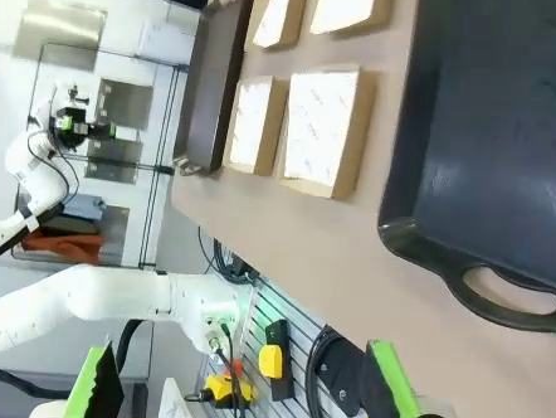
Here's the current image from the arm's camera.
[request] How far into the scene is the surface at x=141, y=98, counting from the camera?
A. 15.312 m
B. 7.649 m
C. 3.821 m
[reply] C. 3.821 m
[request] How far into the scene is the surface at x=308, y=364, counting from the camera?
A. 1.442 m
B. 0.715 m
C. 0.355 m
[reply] B. 0.715 m
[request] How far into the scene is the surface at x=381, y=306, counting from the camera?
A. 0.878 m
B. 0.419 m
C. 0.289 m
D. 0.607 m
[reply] B. 0.419 m
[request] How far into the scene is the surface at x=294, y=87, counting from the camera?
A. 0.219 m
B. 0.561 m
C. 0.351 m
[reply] B. 0.561 m
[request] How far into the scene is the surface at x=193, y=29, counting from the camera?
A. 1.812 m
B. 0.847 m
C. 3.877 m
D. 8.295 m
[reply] C. 3.877 m
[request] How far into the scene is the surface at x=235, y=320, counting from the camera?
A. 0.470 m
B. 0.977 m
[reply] B. 0.977 m
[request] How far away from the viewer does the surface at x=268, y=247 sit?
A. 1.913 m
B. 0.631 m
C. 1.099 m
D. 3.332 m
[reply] B. 0.631 m
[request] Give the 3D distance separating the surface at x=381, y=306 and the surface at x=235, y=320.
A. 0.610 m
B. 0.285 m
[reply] A. 0.610 m
